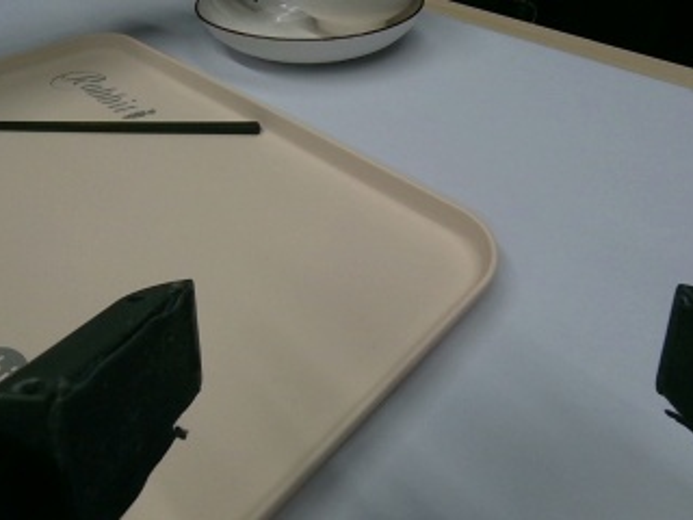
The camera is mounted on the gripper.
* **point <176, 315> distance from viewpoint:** 0.08 m
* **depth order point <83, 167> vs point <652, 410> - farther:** Point <83, 167>
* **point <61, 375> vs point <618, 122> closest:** Point <61, 375>
